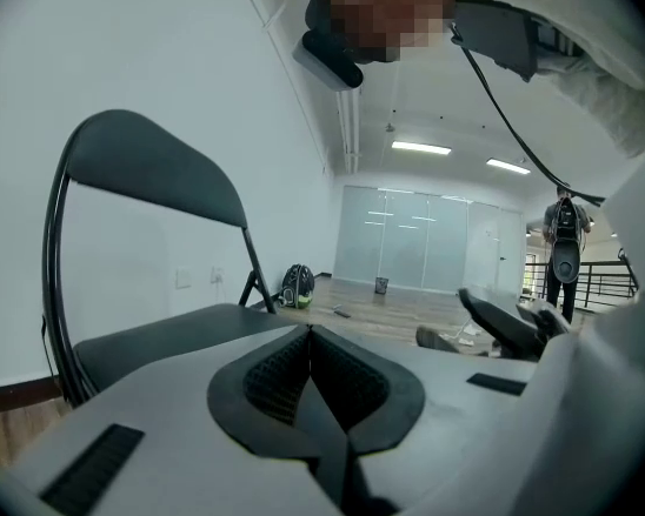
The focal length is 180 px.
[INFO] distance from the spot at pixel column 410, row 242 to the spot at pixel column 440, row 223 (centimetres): 83
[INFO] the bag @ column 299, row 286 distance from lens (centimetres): 156
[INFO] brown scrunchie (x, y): can't see any brown scrunchie
